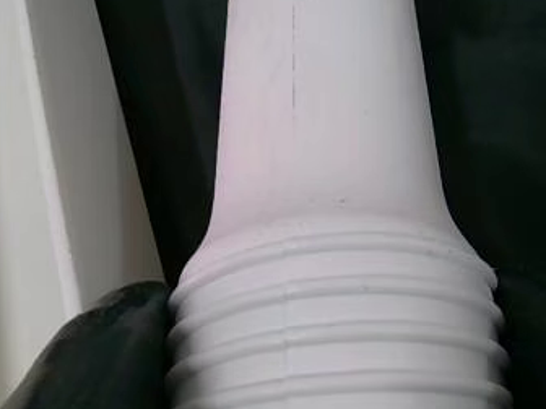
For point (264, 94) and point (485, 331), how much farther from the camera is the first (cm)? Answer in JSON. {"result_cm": 2.1}
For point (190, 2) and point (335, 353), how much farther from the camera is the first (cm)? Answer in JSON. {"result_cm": 7.8}
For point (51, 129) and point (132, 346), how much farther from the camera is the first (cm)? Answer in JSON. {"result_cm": 3.4}
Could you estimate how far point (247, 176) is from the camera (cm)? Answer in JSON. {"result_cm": 9.2}
